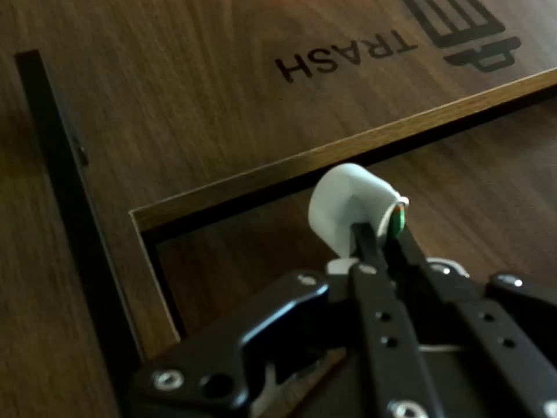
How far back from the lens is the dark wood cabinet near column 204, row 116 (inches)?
7.9 inches.
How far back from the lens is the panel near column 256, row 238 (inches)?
7.6 inches.
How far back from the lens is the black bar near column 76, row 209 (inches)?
5.4 inches.
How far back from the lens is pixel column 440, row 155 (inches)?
8.8 inches.
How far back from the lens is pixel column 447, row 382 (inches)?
3.3 inches.
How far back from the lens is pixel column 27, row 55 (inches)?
6.6 inches.
